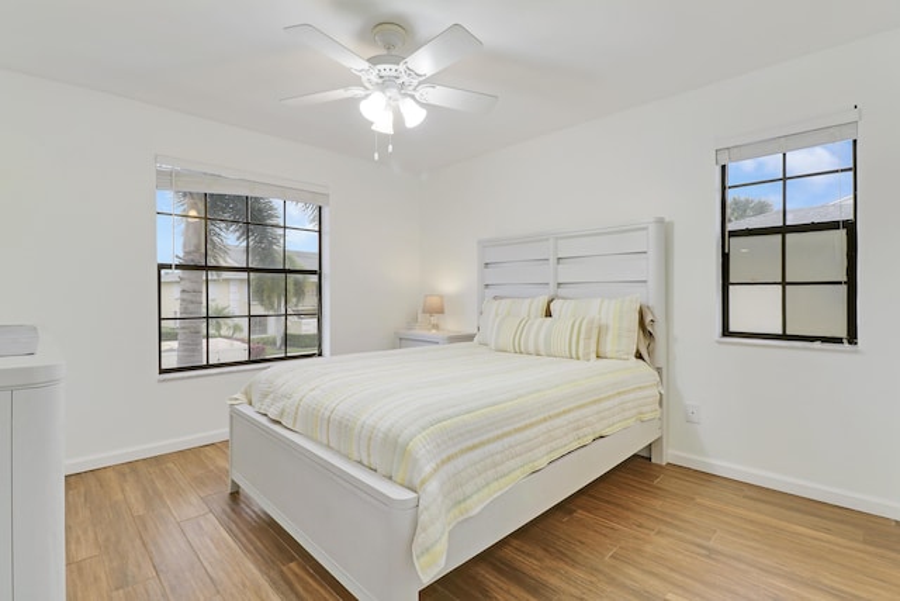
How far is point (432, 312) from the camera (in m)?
4.398
